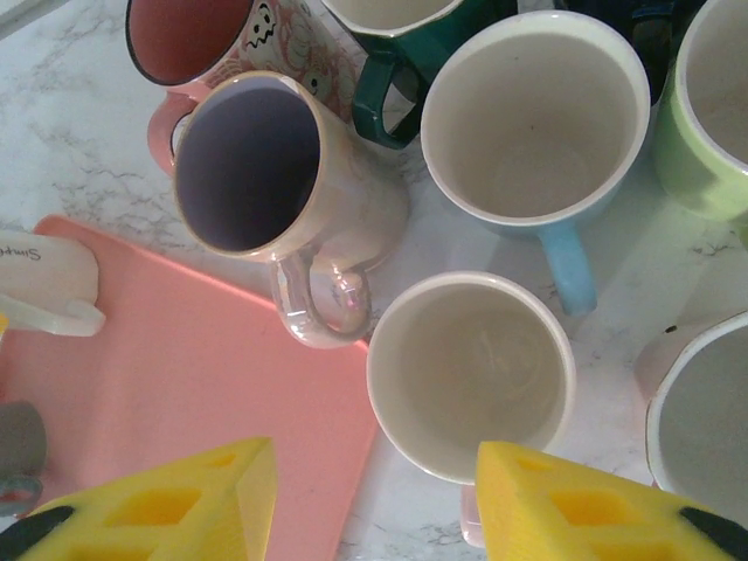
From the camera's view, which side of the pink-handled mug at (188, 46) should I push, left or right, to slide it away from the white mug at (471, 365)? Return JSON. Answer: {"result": "right"}
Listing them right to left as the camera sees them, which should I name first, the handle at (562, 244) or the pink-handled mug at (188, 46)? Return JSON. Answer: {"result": "the handle"}
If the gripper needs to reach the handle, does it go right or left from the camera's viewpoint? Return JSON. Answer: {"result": "right"}
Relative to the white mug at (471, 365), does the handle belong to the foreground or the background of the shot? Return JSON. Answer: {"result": "the foreground"}
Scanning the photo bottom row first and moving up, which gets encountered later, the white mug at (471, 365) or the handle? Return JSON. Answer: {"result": "the handle"}
